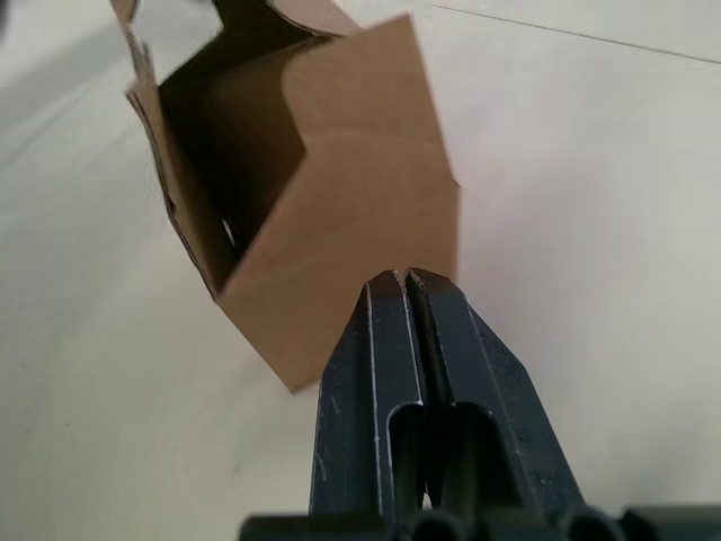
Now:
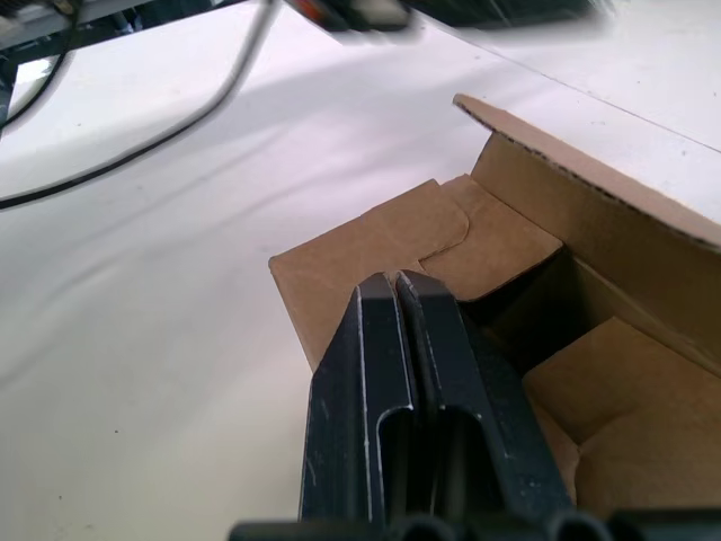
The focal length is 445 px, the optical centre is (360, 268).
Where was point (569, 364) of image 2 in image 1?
moved
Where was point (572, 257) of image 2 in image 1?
moved
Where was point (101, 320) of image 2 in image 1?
out of view
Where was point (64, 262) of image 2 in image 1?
out of view
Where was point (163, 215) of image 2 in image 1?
out of view
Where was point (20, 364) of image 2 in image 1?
out of view
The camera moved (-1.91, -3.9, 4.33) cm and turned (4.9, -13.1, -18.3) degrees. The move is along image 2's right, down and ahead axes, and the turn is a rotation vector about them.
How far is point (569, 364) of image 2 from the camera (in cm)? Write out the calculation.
In image 1: it moved, so can't triangulate
Depth ≈ 9.1 cm
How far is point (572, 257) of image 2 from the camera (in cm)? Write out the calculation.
In image 1: it moved, so can't triangulate
Depth ≈ 10.9 cm
